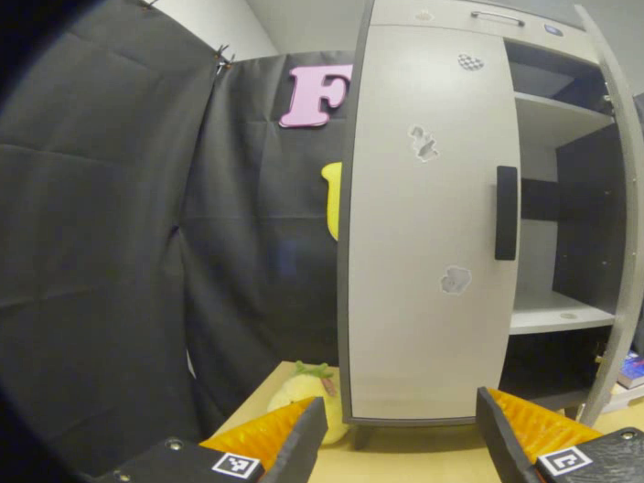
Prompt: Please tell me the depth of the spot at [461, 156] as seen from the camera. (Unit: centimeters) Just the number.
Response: 36.7

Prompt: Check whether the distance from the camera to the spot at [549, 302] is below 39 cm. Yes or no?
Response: No.

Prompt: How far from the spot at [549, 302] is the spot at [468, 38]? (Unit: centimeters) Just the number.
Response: 65.3

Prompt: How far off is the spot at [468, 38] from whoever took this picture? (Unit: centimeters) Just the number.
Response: 34.8

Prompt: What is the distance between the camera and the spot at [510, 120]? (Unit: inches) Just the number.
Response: 13.4

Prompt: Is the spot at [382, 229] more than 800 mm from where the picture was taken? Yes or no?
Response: No.

